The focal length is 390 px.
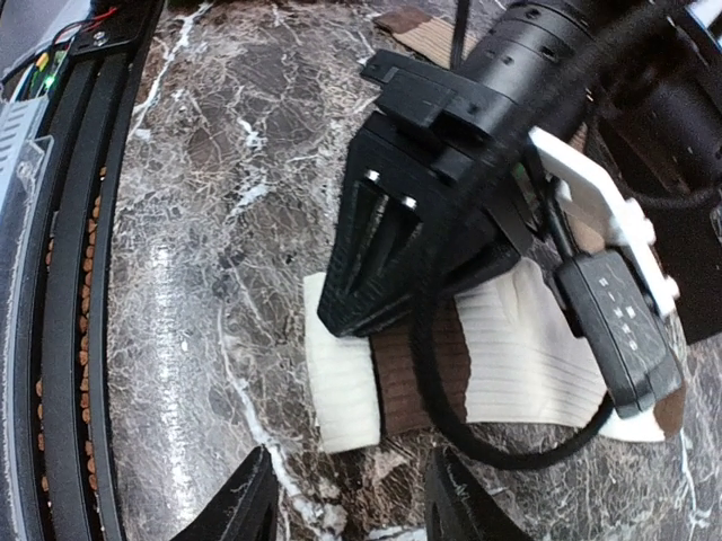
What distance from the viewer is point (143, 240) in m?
0.187

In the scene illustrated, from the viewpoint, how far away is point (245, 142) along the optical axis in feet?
0.731

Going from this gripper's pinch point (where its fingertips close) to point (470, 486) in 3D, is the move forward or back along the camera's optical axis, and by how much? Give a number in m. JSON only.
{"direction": "back", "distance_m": 0.023}

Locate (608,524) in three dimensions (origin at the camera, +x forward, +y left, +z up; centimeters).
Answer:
(15.3, -14.7, -14.4)

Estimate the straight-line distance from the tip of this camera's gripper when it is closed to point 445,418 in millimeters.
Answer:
31

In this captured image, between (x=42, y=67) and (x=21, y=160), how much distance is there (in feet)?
0.414

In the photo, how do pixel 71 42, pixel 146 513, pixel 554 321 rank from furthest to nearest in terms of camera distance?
pixel 71 42
pixel 554 321
pixel 146 513

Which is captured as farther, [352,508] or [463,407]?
[463,407]

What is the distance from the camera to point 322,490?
0.150 metres

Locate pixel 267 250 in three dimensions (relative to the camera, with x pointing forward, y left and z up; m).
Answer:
(0.195, 0.042, 0.011)

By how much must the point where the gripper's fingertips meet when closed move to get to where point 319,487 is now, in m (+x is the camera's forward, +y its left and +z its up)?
(0.057, 0.014, -0.043)

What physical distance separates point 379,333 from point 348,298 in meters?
0.030

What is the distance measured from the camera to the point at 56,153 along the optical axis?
0.656ft

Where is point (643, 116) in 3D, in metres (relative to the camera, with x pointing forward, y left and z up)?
(0.121, -0.123, 0.065)

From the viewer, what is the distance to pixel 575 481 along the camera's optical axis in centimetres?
16.3

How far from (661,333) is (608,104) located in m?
0.107

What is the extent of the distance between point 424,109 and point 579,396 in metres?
0.175

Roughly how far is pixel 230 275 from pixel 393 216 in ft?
0.280

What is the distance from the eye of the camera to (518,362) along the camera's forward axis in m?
0.185

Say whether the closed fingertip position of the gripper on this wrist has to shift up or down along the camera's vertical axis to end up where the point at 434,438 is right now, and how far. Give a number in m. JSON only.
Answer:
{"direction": "down", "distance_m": 0.027}

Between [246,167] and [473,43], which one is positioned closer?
[246,167]

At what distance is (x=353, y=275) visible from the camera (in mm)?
159

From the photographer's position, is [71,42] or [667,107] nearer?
[667,107]

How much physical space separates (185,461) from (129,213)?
0.135 meters

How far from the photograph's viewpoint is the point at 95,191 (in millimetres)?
198

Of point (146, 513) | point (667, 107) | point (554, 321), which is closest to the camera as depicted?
point (667, 107)

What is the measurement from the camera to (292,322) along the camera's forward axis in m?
0.181
